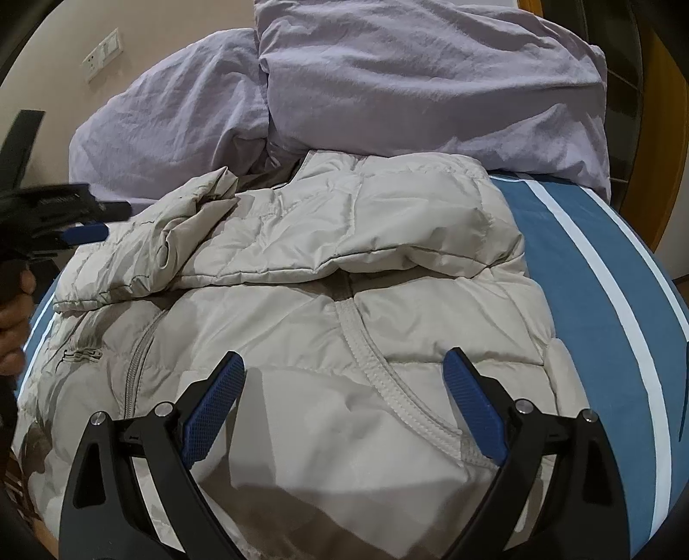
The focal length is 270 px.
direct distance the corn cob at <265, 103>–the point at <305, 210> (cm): Not found
the point at <439, 365> z distance from camera (cm): 11
